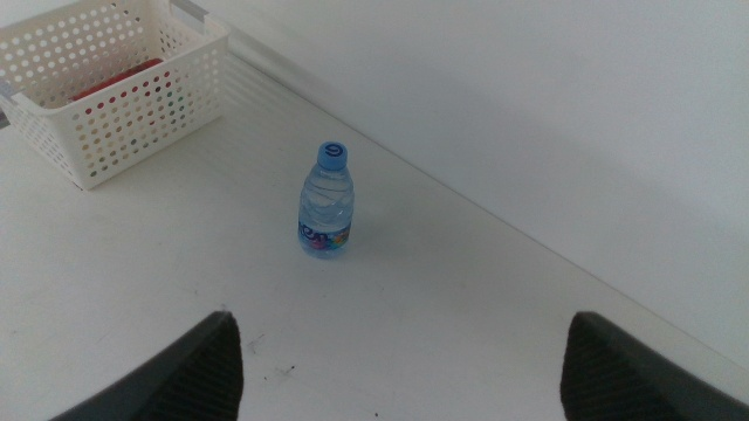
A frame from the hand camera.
| grip width for the bottle | 5.8 centimeters. |
| the bottle at [325, 198] ↔ the basket at [76, 46] distance | 42.7 centimeters. |
| closest between the basket and the bottle | The bottle. |
